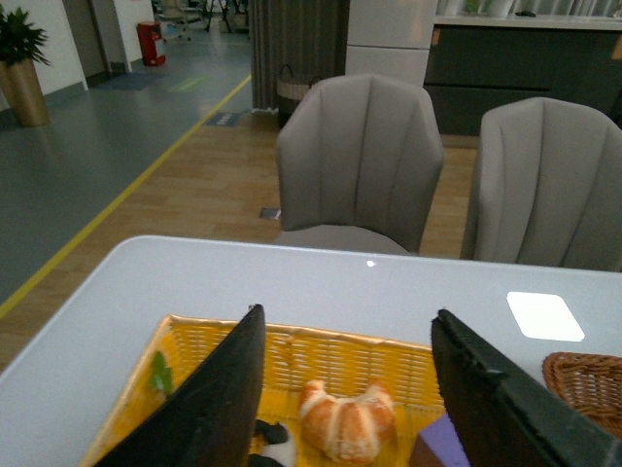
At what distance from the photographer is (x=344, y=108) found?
0.97 metres

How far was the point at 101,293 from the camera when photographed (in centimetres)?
57.5

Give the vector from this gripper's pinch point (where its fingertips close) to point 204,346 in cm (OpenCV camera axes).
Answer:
(-12.2, 9.4, 31.3)

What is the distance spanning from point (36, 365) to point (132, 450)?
526mm

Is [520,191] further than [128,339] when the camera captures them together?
Yes

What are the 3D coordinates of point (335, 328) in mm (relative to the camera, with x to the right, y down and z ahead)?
(34, 118, 512)

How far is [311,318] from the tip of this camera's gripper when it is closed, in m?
0.44

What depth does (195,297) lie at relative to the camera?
22.47 inches

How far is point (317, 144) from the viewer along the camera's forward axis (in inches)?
39.63

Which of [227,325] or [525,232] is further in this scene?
[525,232]

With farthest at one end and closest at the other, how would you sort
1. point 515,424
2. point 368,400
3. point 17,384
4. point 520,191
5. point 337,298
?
point 520,191 → point 337,298 → point 17,384 → point 368,400 → point 515,424

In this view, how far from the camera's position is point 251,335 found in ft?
0.29

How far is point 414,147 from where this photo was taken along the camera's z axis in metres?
0.94

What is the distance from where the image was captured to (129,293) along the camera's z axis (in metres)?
0.58

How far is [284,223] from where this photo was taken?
1.09 m

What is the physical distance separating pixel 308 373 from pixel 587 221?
86.5 centimetres

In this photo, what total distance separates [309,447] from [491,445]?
1.141 ft

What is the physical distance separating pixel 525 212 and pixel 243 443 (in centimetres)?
101.6

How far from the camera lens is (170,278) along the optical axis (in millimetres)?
605

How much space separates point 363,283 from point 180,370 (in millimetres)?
303

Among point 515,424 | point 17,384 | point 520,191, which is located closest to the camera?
point 515,424

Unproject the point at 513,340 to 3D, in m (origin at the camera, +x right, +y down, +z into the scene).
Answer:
(0.269, 0.134, 0.508)

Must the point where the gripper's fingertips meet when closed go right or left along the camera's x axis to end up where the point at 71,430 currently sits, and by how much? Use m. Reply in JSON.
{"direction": "left", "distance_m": 0.255}

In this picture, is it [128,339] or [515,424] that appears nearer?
[515,424]

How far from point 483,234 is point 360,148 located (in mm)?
368

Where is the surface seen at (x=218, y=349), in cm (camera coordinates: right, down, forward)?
(-1.9, 2.3, 8.1)

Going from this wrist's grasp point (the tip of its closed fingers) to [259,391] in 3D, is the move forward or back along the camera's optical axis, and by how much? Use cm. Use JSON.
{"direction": "back", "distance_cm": 2.6}
